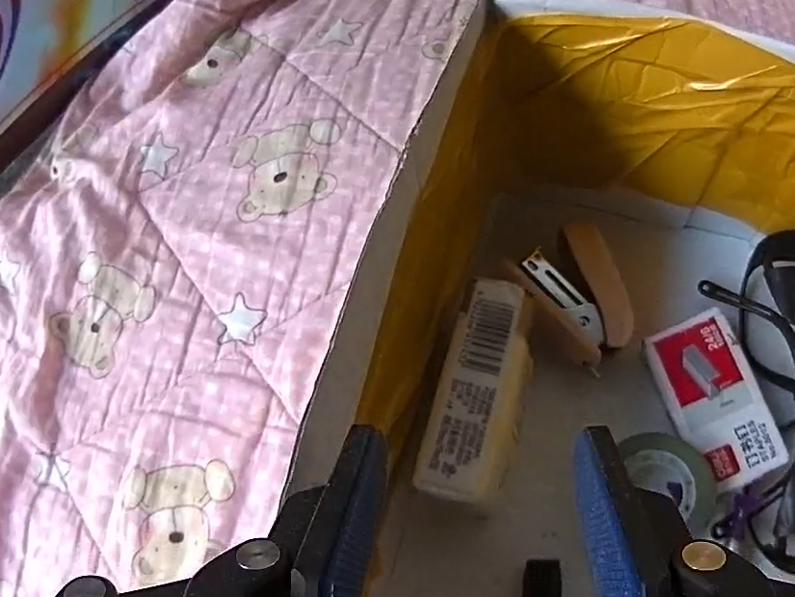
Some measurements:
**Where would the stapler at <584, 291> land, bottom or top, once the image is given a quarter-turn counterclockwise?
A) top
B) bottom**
A)

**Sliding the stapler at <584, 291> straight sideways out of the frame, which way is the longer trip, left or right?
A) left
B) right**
A)

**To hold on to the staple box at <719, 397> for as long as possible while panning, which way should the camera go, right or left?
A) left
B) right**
B)

